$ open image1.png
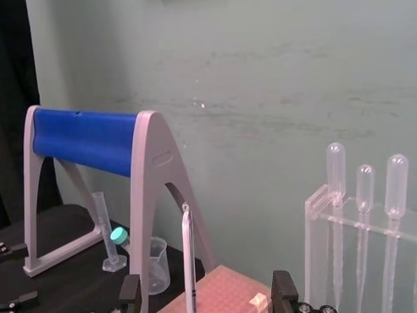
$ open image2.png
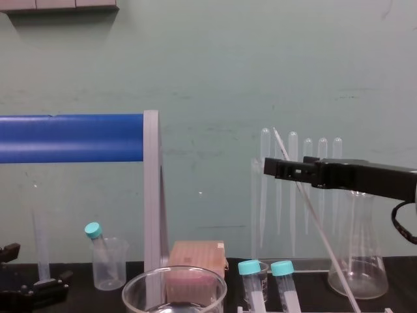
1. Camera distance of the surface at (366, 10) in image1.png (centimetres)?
52.7 cm
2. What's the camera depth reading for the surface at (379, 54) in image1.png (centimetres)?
53.4 cm
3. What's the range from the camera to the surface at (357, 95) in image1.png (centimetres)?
57.3 cm
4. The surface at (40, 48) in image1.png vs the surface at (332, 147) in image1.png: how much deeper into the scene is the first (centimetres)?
95.8 cm
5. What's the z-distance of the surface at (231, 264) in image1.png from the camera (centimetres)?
91.0 cm
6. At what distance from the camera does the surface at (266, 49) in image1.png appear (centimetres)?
65.4 cm
